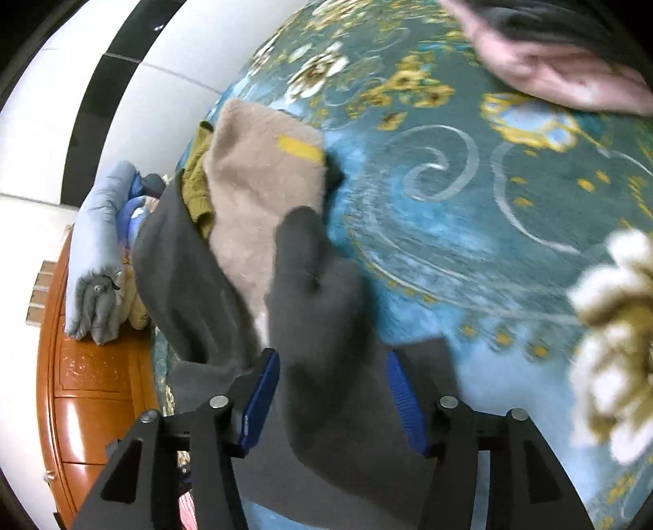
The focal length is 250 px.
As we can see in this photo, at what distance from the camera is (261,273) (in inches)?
10.30

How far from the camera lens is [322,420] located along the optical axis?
0.17m

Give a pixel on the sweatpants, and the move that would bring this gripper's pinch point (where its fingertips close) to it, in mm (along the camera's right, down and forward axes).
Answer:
(323, 306), offset (-7, -22, 52)

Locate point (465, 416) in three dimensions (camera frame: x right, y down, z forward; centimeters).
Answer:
(4.2, 4.1, 6.3)

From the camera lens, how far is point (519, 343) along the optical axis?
0.12 m

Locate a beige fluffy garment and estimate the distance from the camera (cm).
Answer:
(261, 179), 23.0 cm

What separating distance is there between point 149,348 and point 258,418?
109.7cm

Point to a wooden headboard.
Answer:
(82, 387)

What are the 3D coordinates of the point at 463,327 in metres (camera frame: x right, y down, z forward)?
(0.090, 0.028, 0.153)

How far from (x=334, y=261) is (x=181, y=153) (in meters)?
1.57

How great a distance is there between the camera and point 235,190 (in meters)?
0.24

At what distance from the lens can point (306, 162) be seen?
22.5 cm

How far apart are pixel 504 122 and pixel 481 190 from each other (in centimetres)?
7.2

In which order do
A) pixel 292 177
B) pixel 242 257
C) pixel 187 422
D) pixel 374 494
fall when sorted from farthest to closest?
pixel 242 257 → pixel 292 177 → pixel 374 494 → pixel 187 422

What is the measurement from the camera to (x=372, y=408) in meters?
0.17

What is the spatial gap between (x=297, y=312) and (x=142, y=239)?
0.26 meters

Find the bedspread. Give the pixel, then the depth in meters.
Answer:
(469, 228), 0.157 meters

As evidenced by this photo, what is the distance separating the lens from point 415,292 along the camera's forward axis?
182 mm

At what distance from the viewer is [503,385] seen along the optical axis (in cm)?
12.5

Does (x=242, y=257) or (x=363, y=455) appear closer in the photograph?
(x=363, y=455)

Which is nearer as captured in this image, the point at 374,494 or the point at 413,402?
the point at 413,402
